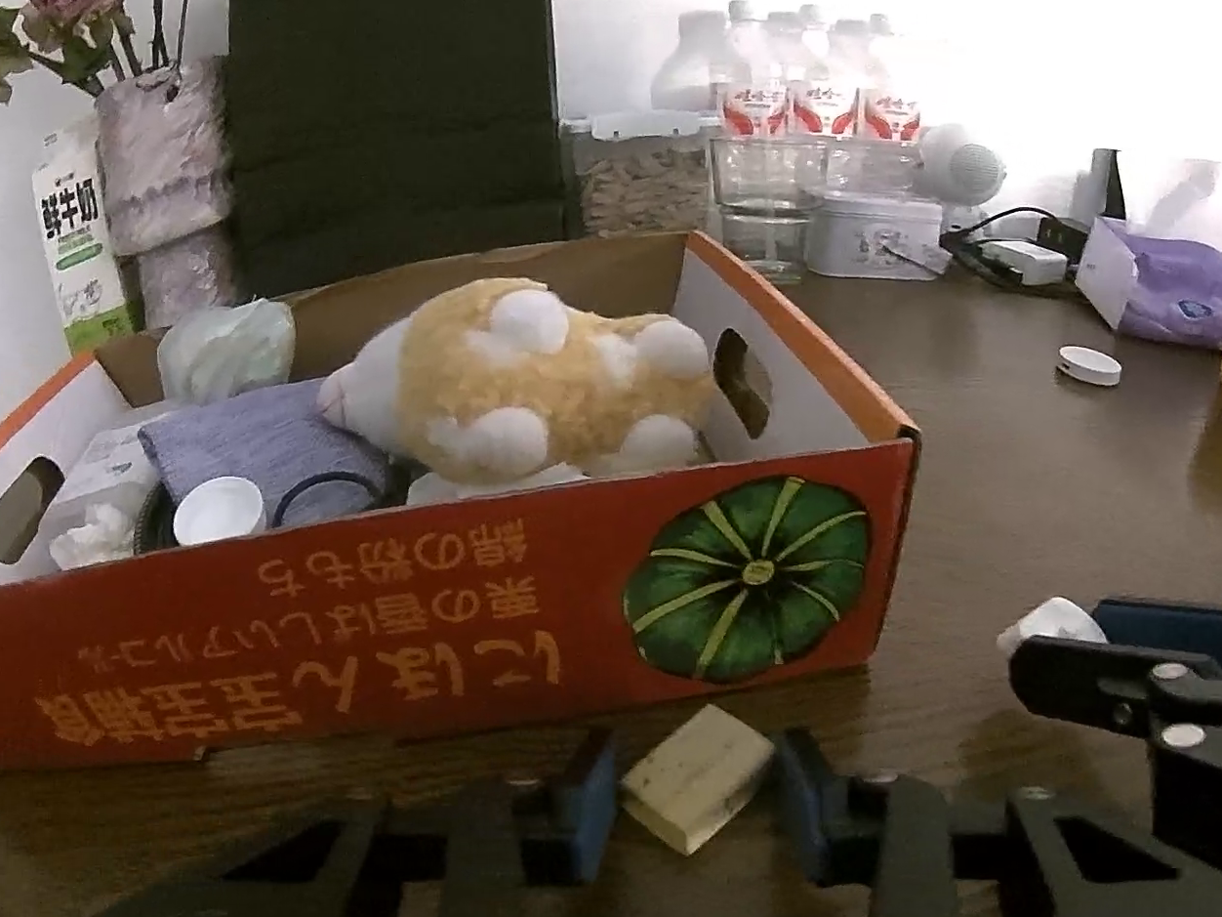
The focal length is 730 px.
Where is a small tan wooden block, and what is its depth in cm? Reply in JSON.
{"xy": [705, 771], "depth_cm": 16.0}
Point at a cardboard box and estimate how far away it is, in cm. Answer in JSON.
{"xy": [514, 608], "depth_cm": 15.7}
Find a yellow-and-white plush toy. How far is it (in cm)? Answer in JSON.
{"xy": [499, 380], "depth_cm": 18.2}
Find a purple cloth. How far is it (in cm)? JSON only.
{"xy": [270, 437], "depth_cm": 22.1}
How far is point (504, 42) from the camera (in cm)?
39.6
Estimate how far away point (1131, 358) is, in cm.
41.4
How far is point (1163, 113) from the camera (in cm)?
56.7
